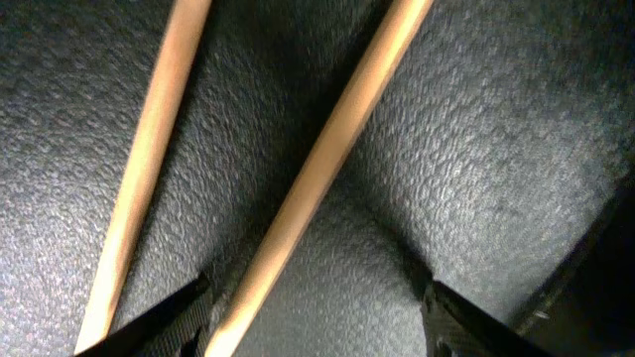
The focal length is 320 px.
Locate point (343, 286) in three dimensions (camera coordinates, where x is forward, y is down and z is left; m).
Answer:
(0.099, 0.033, -0.009)

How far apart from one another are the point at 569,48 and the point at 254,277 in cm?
9.7

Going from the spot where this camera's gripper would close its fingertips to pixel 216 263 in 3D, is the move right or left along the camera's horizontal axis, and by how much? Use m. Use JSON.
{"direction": "left", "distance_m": 0.028}

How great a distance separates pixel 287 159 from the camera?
0.082 metres

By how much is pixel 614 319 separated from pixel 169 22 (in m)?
0.155

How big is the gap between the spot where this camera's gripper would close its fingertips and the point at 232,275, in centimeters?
2.5

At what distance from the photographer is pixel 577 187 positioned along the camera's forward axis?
0.291 feet

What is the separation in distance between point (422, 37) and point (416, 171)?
3.4 centimetres

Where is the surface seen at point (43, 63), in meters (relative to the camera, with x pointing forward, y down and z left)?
(0.074, -0.026, 0.063)

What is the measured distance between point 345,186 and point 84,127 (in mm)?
67

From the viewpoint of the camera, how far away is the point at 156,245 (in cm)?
9.2

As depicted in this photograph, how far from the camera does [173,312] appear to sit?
0.236 ft

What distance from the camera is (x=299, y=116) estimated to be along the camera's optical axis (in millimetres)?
78

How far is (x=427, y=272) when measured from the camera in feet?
0.326

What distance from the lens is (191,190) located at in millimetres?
85

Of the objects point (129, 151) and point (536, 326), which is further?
point (536, 326)

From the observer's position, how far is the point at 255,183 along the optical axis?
3.31 inches

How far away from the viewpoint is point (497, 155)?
8.5cm

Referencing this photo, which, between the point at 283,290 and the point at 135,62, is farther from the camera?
the point at 283,290

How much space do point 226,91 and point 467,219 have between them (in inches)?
2.96

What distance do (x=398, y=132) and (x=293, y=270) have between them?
50mm

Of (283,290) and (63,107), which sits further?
(283,290)

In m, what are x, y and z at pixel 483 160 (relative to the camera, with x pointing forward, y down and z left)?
(0.086, -0.005, -0.045)

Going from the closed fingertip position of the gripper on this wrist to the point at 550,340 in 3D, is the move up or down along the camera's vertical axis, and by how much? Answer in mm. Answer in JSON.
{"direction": "down", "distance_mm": 21}

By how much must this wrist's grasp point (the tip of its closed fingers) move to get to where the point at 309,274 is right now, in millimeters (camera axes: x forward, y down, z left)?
(3, -6, 2)
